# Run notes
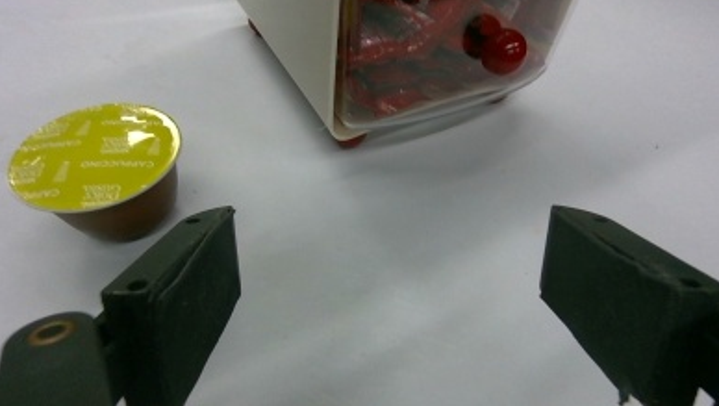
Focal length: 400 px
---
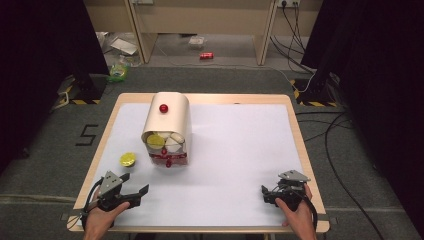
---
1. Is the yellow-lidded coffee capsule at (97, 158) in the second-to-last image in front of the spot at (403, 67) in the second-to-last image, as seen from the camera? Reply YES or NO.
YES
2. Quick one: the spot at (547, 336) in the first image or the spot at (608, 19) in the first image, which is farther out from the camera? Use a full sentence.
Looking at the spot at (608, 19) in the first image and the spot at (547, 336) in the first image, the one further back is the spot at (608, 19) in the first image.
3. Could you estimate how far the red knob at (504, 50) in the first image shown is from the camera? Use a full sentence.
The red knob at (504, 50) in the first image shown lies at roughly 15.0 cm from the camera.
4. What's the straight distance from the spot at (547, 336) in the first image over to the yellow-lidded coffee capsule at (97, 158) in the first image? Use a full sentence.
Taking depth into account, the spot at (547, 336) in the first image and the yellow-lidded coffee capsule at (97, 158) in the first image are 16.3 cm apart.
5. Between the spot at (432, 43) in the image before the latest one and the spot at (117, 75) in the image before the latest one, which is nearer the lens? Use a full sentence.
From the camera's viewpoint, the closer of the spot at (117, 75) in the image before the latest one and the spot at (432, 43) in the image before the latest one is the spot at (432, 43) in the image before the latest one.
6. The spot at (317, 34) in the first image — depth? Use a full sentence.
The distance from the camera to the spot at (317, 34) in the first image is 14.9 cm.
